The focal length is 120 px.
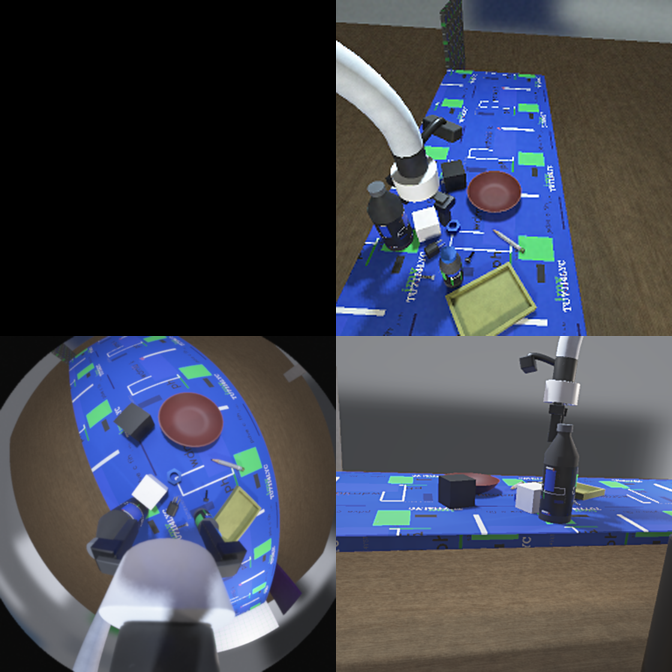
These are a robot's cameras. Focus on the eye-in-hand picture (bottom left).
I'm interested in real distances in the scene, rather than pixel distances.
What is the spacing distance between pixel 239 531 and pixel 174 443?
306 millimetres

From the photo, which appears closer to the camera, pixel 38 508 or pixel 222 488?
pixel 222 488

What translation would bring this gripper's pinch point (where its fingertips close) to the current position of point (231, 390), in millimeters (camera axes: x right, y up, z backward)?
(184, 362, -45)

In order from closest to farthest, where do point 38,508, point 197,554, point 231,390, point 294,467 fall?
1. point 197,554
2. point 231,390
3. point 294,467
4. point 38,508

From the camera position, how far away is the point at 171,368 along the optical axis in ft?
0.626

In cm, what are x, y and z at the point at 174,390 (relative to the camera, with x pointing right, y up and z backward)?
(1.9, 30.6, -21.8)

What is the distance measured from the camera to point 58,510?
4.321 feet

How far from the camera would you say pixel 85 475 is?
1.156 m

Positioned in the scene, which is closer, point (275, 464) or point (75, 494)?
point (275, 464)

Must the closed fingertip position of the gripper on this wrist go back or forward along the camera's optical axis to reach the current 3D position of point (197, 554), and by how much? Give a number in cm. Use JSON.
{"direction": "back", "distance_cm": 9.8}

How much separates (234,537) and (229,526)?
0.047m

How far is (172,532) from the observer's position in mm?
320

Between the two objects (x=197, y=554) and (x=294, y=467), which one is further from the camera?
(x=294, y=467)

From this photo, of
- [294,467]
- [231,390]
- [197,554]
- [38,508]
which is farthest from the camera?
[38,508]

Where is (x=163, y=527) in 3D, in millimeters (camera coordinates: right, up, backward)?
(-12, -64, -318)

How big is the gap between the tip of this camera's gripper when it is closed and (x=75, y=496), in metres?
1.618

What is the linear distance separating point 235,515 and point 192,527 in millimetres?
127

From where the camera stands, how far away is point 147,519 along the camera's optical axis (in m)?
0.315

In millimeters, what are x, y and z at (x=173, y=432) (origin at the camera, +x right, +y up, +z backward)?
(12, 164, -242)

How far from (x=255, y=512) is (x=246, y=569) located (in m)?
0.250

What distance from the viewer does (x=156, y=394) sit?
0.737 feet

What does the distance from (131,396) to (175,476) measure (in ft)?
0.882

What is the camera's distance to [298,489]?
100.7 centimetres

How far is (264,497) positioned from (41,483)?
2.700 metres

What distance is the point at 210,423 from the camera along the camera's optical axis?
0.233 meters

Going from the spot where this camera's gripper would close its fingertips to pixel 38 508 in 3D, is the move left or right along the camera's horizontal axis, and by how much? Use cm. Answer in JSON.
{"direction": "left", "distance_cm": 261.4}

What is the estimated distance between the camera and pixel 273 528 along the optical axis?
30.1 centimetres
